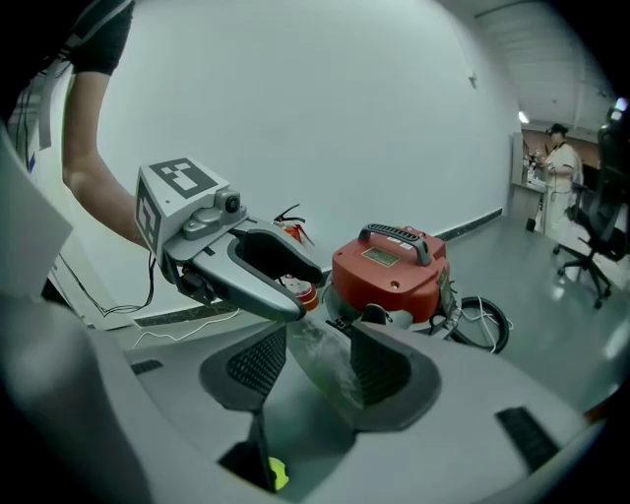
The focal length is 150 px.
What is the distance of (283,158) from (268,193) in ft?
0.490

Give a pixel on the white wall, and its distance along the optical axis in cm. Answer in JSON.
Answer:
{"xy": [346, 118], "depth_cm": 47.9}

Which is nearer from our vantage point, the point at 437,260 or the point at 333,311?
the point at 437,260

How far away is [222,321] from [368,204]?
98.4 centimetres

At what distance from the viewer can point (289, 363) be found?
18.95 inches

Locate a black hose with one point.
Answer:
(488,324)

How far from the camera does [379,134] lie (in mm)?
528

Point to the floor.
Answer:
[551, 324]

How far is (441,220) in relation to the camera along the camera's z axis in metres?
0.821

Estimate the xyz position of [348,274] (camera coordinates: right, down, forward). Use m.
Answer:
(0.055, 0.039, 0.236)

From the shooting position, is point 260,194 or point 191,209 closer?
point 191,209

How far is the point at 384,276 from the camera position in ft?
0.691

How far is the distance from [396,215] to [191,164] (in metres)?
0.838

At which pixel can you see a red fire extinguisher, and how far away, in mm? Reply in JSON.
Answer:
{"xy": [302, 294], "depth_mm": 646}

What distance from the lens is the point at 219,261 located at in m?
0.103

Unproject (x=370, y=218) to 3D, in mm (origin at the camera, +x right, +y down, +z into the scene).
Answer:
(276, -161, 703)

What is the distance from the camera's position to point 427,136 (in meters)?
0.556

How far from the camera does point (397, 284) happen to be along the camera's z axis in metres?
0.196

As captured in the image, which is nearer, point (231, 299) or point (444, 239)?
point (231, 299)

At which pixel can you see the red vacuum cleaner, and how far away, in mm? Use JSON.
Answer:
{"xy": [389, 276], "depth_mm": 208}

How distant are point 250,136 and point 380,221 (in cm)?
70.2

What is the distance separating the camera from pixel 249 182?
524 millimetres
